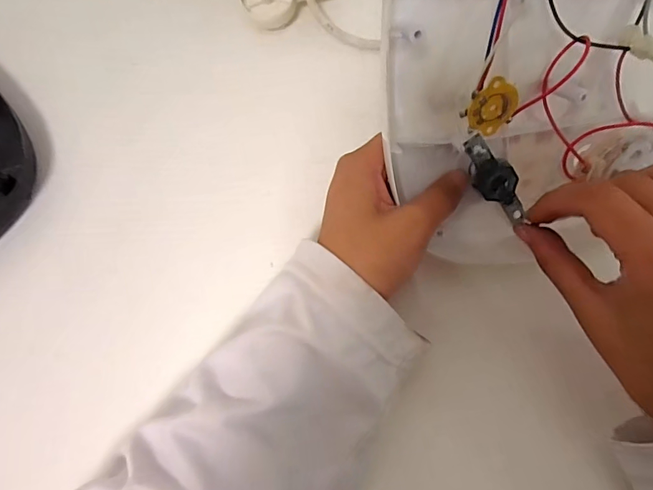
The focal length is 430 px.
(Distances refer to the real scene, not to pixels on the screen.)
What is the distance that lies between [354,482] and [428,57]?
0.209 meters

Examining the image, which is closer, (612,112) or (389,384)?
(389,384)

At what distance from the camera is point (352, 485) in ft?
0.698

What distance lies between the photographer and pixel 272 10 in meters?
0.316

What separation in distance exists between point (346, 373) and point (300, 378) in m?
0.021

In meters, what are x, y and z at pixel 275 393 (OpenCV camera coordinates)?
(-0.022, 0.065, 0.189)

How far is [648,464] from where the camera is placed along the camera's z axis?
7.71 inches

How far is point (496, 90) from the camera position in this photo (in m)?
0.200

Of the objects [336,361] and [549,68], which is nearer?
[336,361]

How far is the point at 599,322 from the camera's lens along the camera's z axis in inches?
7.42

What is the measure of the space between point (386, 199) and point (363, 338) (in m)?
0.071

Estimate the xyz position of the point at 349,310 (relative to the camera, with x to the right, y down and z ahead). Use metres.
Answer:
(0.010, 0.030, 0.194)

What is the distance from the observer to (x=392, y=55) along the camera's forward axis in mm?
199

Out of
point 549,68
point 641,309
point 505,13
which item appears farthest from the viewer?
point 549,68

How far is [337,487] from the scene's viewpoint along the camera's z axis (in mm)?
208

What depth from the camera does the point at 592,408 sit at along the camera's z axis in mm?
230

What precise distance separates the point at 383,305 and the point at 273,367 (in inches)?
2.21

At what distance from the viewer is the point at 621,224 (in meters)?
0.167

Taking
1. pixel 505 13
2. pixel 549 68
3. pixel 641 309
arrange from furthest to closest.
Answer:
pixel 549 68 > pixel 505 13 > pixel 641 309

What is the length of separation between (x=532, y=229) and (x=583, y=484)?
138mm

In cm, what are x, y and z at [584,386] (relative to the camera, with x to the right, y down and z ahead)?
(14.4, 7.9, 23.5)

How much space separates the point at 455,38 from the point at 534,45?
4.3 cm
